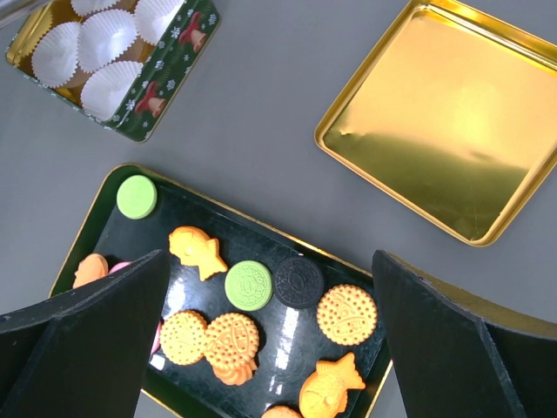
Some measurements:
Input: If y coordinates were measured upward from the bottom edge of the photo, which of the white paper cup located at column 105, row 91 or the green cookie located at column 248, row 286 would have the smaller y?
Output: the green cookie
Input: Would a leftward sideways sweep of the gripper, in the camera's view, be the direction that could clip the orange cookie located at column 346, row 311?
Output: no
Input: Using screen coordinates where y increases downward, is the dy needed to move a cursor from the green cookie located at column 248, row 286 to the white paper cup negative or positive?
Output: negative
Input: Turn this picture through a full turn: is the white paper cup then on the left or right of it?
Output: left
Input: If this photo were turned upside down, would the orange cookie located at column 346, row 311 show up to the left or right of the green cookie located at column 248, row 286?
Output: left
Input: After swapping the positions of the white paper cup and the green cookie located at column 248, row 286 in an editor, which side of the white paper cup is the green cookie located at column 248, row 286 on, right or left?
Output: left
